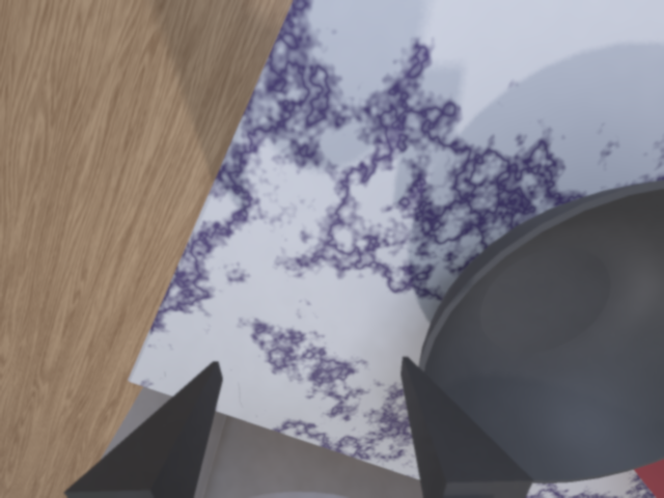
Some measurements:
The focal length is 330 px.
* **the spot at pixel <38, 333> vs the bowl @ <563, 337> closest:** the bowl @ <563, 337>
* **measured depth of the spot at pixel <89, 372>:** 1403 millimetres
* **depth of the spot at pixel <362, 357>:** 219 millimetres
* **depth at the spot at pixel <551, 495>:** 298 millimetres
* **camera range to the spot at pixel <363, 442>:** 257 millimetres
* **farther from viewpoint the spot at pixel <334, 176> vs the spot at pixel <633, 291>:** the spot at pixel <633, 291>
